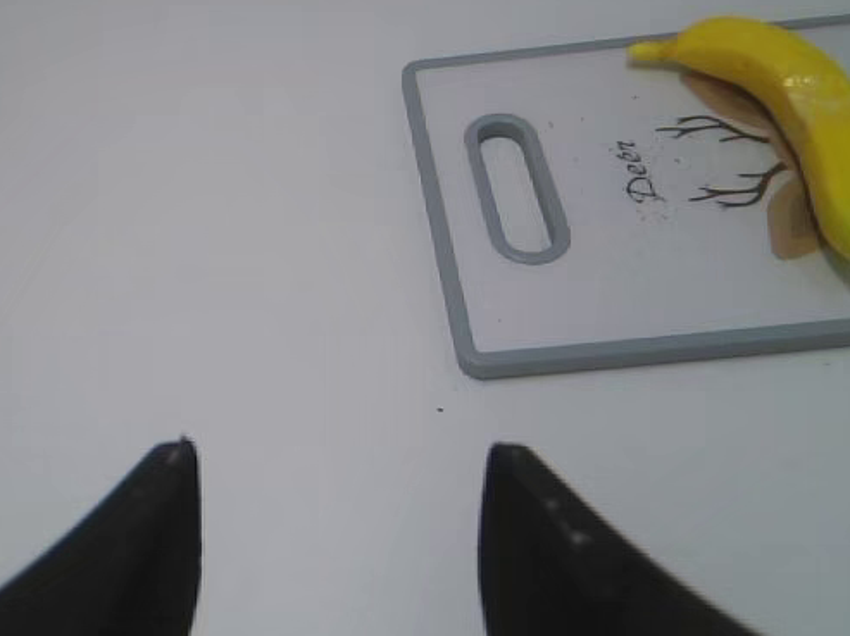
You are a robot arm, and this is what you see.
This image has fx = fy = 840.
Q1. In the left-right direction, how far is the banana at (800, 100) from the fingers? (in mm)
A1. For the banana at (800, 100): 240 millimetres to the right.

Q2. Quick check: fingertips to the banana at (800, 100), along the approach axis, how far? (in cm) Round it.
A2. Still 34 centimetres.

